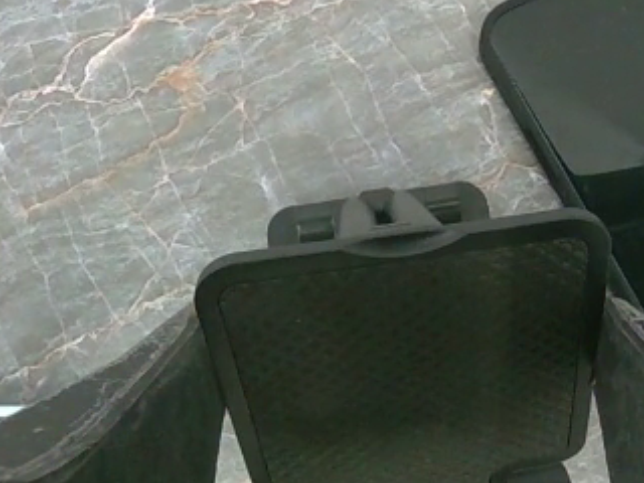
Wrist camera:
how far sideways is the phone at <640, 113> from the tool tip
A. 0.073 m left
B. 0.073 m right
B. 0.073 m right

